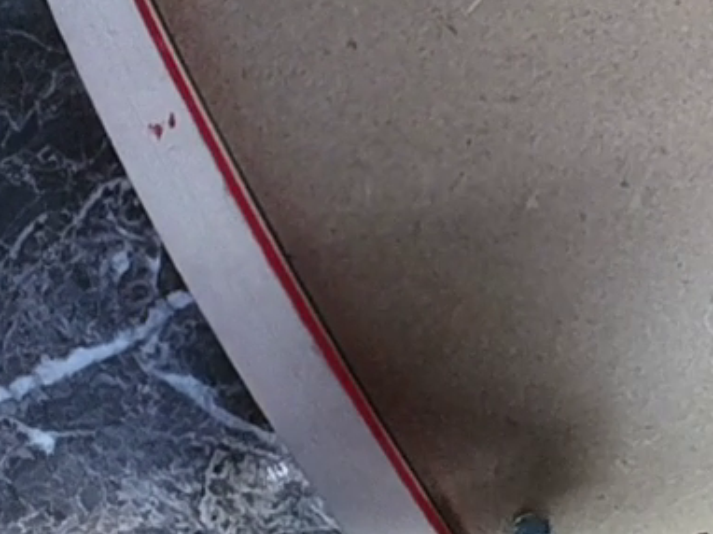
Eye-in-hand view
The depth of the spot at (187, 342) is 133mm.
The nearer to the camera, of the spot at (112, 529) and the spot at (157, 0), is the spot at (157, 0).
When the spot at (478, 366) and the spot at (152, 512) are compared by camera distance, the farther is the spot at (152, 512).
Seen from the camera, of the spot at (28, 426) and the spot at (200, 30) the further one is the spot at (28, 426).
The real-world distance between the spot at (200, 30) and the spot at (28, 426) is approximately 102mm.
